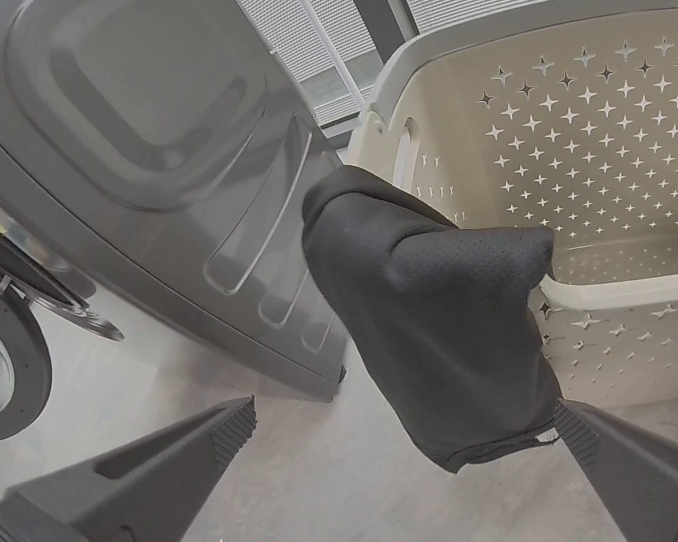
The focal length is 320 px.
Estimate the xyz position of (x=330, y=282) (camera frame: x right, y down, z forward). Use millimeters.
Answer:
(-4, 5, 137)

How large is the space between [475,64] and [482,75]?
13 millimetres

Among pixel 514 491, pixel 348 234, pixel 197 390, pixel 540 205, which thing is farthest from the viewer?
pixel 197 390

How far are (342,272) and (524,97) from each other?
26.6cm

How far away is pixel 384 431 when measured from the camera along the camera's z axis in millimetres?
420

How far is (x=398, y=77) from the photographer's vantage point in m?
0.223

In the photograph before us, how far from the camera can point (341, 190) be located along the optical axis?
14.1 cm

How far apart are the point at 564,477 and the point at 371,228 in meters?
0.371

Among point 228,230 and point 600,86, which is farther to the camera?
point 228,230

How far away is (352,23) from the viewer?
640mm

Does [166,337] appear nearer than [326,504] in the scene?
Yes

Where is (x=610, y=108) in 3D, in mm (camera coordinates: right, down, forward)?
(257, -155, 217)

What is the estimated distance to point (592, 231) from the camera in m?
0.358

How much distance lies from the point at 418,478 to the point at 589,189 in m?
0.416

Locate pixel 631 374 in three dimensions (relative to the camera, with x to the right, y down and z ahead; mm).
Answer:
(222, 88, 183)

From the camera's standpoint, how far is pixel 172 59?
27.7 cm

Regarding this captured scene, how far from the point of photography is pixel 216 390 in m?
0.637

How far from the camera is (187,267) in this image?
11.60 inches

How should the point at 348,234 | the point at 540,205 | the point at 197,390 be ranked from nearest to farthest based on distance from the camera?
the point at 348,234 < the point at 540,205 < the point at 197,390

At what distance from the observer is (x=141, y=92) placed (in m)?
0.253

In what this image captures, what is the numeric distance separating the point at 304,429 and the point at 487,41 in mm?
552

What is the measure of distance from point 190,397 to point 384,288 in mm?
716

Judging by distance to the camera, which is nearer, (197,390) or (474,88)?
(474,88)
